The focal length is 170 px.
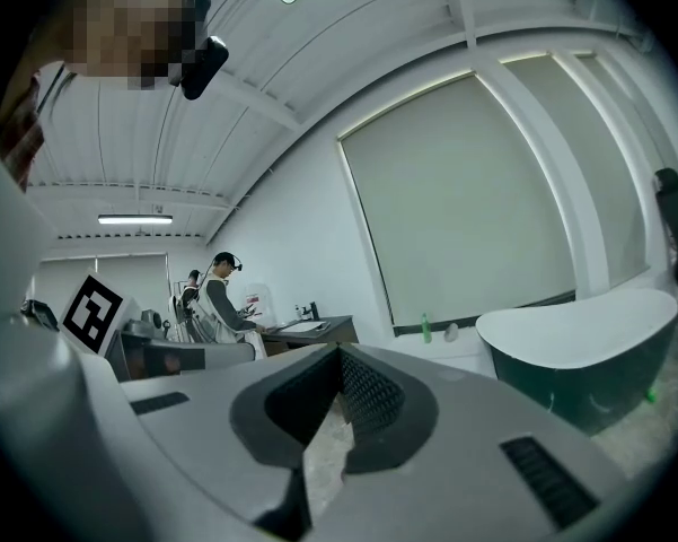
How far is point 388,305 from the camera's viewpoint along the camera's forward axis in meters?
1.53

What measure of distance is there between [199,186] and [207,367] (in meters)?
3.14

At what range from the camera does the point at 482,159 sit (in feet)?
3.06

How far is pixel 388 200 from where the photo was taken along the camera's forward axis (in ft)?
4.64

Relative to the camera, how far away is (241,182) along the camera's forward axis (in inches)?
89.43

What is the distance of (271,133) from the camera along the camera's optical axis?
1631mm

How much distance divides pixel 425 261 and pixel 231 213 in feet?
10.97

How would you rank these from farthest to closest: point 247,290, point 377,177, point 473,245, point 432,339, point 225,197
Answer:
point 225,197, point 247,290, point 377,177, point 432,339, point 473,245

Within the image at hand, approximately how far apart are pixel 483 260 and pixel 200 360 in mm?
1527

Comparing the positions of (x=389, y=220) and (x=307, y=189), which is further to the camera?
(x=307, y=189)

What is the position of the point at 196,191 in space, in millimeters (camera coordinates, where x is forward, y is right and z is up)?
(2113, -2297, 1267)

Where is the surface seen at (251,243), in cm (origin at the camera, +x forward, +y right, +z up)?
(246.2, -137.2, 42.5)

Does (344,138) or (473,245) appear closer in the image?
(473,245)

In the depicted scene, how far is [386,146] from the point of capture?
1347mm

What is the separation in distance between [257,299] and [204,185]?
78.45 inches

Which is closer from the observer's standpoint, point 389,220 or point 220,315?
point 220,315

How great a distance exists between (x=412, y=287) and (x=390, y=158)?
1172mm

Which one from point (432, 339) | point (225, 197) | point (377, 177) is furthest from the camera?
point (225, 197)

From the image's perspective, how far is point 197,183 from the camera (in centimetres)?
196.6

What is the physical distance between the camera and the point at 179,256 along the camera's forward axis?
3.25 metres

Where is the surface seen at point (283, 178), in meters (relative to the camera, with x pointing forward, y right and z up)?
(1.917, -0.693, 1.150)

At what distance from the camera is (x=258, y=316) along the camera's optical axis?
7.168ft

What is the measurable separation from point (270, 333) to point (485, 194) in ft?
7.08
